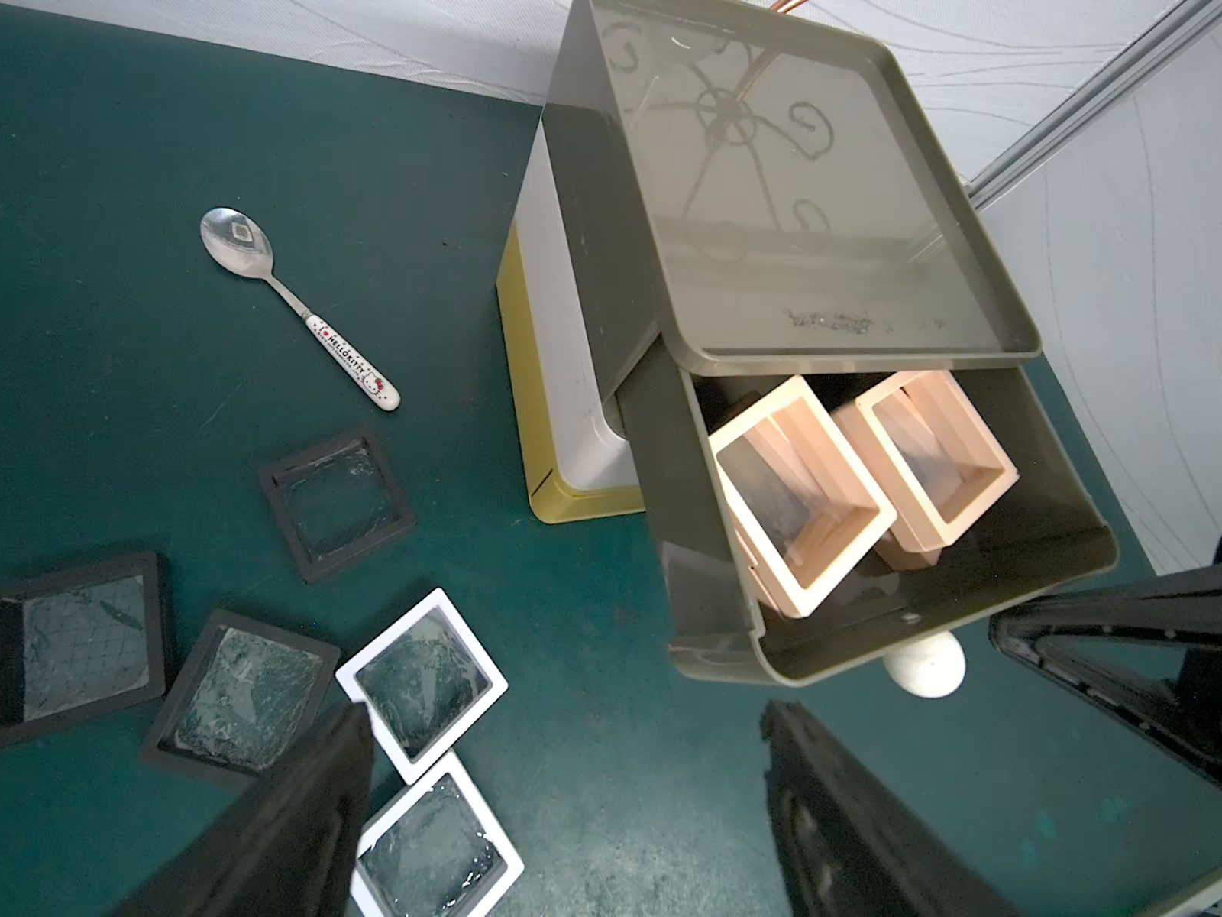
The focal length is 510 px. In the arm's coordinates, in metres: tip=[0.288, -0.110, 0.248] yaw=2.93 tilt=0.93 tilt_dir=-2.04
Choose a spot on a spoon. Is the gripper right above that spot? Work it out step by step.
Spoon: pixel (233, 237)
Where the gripper would land: (445, 704)
Offset right in the image ≈ -0.164 m
Offset up in the image ≈ 0.268 m
Image right, in the arm's axes = (cos(yaw), sin(yaw)) = (cos(2.93), sin(2.93)) = (-0.978, 0.210)
Image up, in the arm's axes = (-sin(yaw), cos(yaw)) = (-0.210, -0.978)
Move = offset right × image right + offset up × image up = -0.164 × (-0.978, 0.210) + 0.268 × (-0.210, -0.978) = (0.104, -0.297) m
Goal = tip + move = (0.288, -0.110) + (0.104, -0.297) = (0.392, -0.407) m
Length of the move = √(0.104² + (-0.297)²) = 0.315 m
Lined up (within 0.02 m)? 0.315 ≥ 0.02, so no
